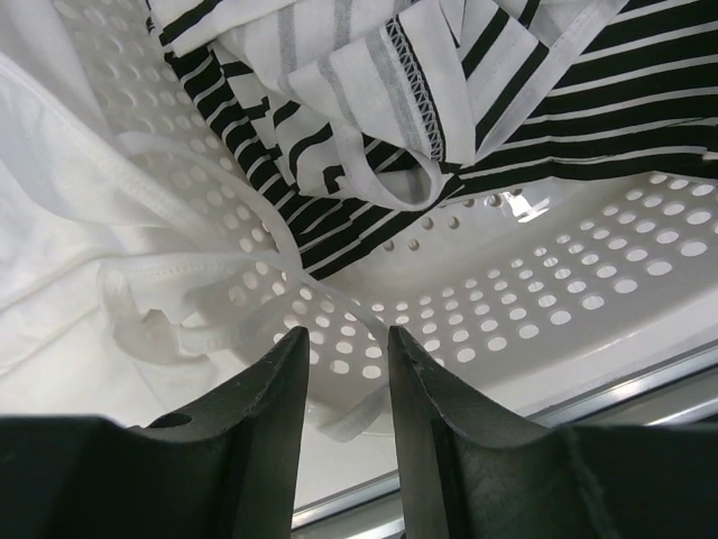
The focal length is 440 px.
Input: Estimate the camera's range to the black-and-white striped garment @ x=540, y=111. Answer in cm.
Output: 16.5 cm
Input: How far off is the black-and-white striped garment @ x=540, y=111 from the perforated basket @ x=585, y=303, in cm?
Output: 7.4 cm
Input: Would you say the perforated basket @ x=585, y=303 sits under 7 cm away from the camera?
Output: no
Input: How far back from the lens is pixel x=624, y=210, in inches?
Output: 6.9 in
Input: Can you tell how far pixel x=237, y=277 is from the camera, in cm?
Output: 15.7 cm
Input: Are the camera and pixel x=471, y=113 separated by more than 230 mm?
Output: no
